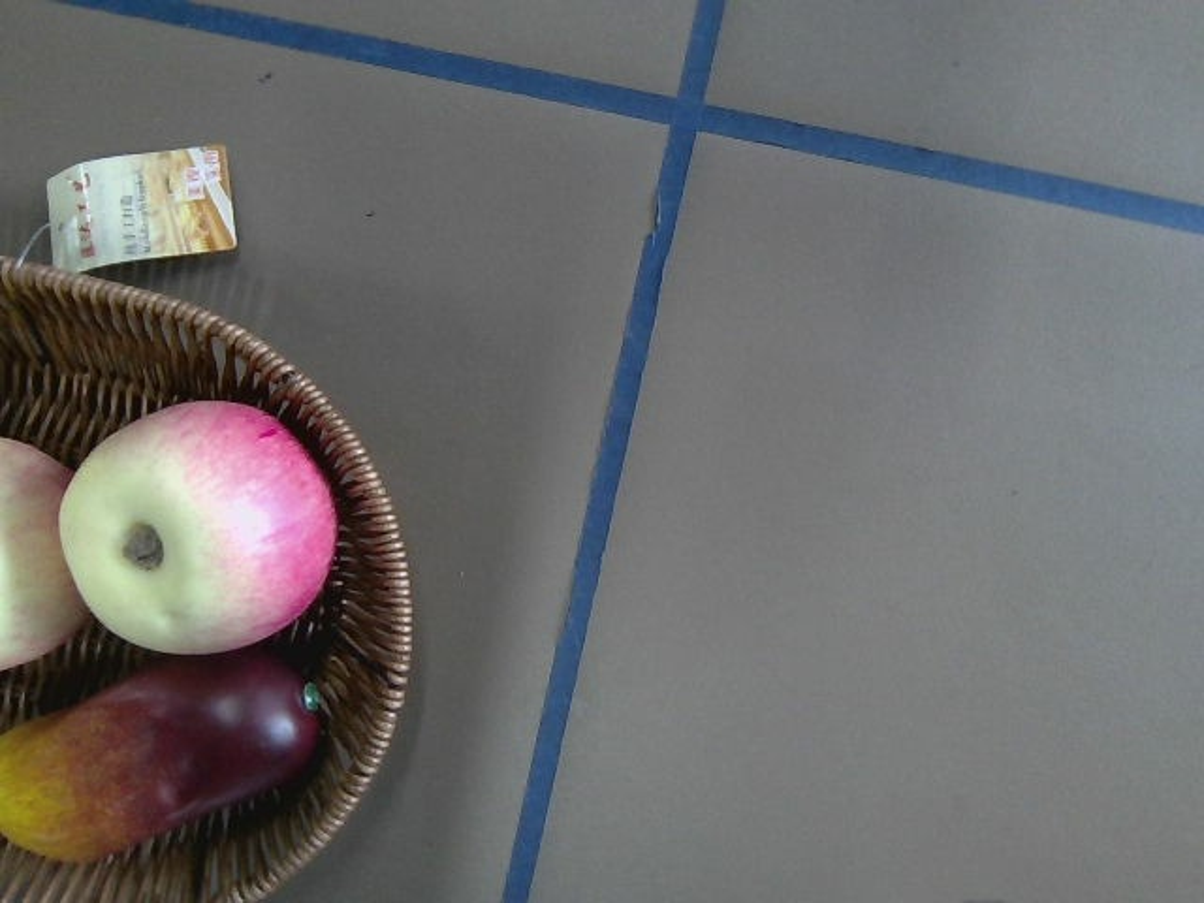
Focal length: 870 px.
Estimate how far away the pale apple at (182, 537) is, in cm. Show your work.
Physical span: about 7.9 cm
Endpoints: (79, 590), (318, 470)
Span in pixels = sqrt((318 - 79)^2 + (590 - 470)^2) = 267 px
Distance from the camera = focal length * physical span / span in pixels = 870 * 7.9 / 267 = 25.7 cm
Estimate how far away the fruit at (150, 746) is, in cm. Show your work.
Physical span: about 5.0 cm
Endpoints: (124, 682), (181, 823)
Span in pixels = sqrt((181 - 124)^2 + (823 - 682)^2) = 152 px
Distance from the camera = focal length * physical span / span in pixels = 870 * 5.0 / 152 = 28.6 cm
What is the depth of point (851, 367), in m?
0.33
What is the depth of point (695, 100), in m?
0.32
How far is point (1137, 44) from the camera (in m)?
0.31
